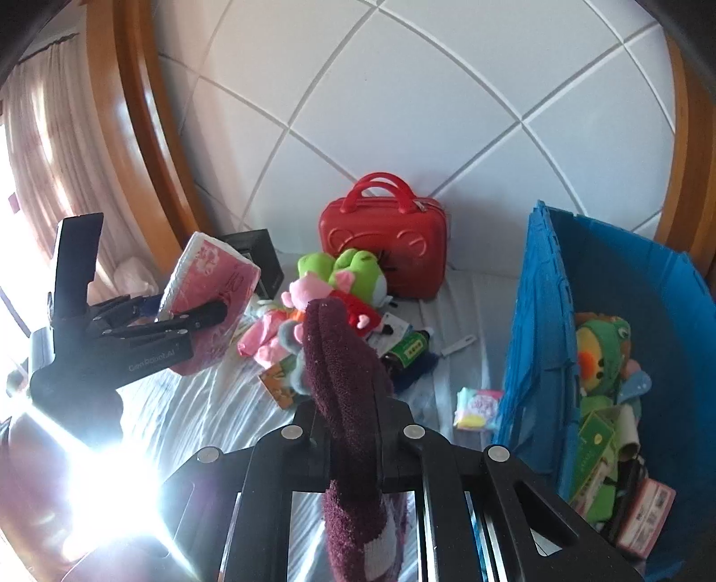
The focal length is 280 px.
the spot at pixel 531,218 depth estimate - 39.0 cm.
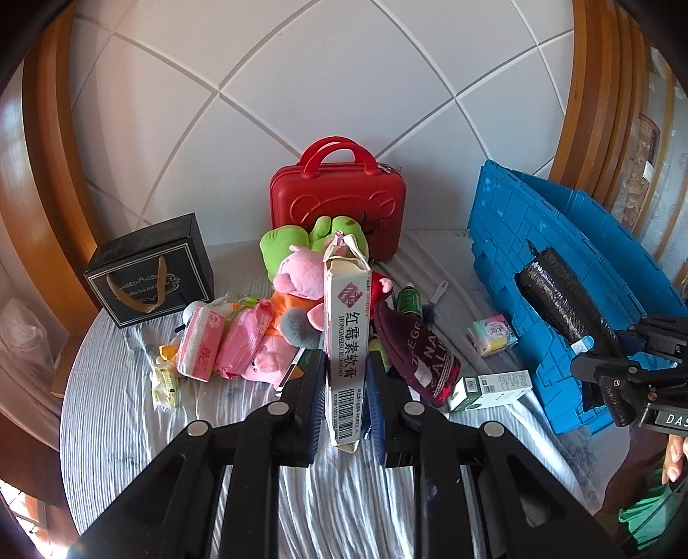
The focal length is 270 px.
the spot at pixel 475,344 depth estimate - 49.3 cm.
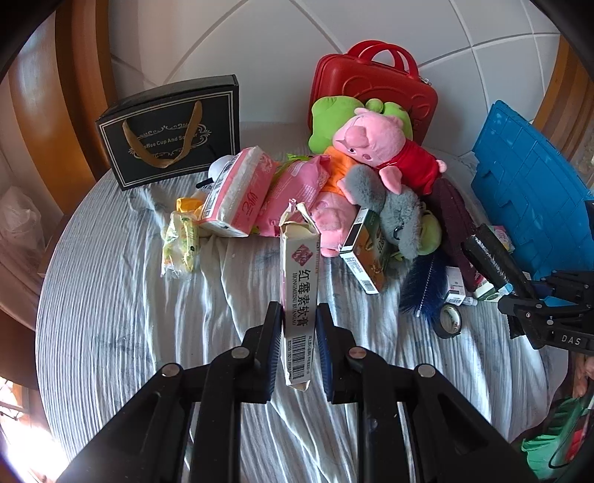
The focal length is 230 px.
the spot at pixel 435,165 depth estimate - 31.0 cm.
